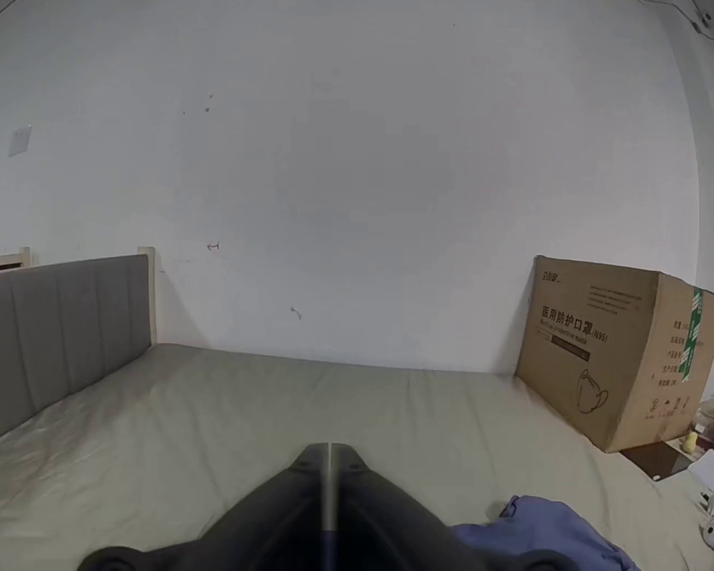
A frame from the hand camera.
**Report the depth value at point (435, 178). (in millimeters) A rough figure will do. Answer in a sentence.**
The z-distance from the camera to point (435, 178) is 1091 mm.

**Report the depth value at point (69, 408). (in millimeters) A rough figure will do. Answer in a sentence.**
The z-distance from the camera to point (69, 408) is 508 mm.

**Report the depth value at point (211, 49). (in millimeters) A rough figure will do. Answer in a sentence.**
The z-distance from the camera to point (211, 49) is 968 mm.

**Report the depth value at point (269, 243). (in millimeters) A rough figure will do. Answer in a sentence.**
The z-distance from the camera to point (269, 243) is 1091 mm.

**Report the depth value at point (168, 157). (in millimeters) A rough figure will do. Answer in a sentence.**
The z-distance from the camera to point (168, 157) is 1021 mm.

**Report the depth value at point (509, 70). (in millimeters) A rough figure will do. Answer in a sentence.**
The z-distance from the camera to point (509, 70) is 1038 mm.

